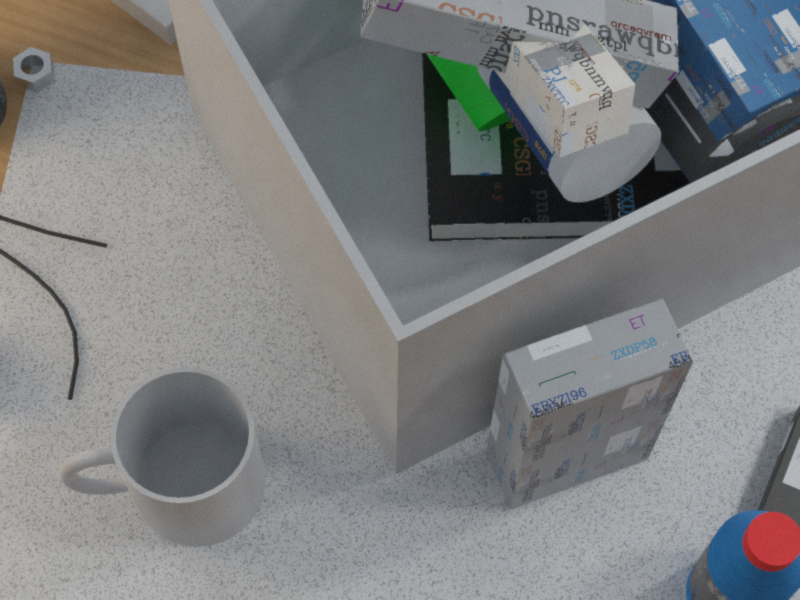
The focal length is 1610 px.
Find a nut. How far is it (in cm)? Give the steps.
Pixel: (33, 60)
Opposite edges: (32, 48), (35, 91)
Size in pixels = √((35 - 32)² + (91 - 48)²) = 43 px
Physical size ≈ 3.1 cm
Depth = focal length × physical size / size in pixels = 1610 × 3.1 / 43 = 116.1 cm
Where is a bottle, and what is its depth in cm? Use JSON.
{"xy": [749, 560], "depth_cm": 88.3}
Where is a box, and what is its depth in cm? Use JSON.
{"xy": [585, 402], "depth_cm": 86.4}
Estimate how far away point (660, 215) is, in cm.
85.5
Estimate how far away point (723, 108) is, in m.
0.946
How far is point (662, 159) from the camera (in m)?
1.080
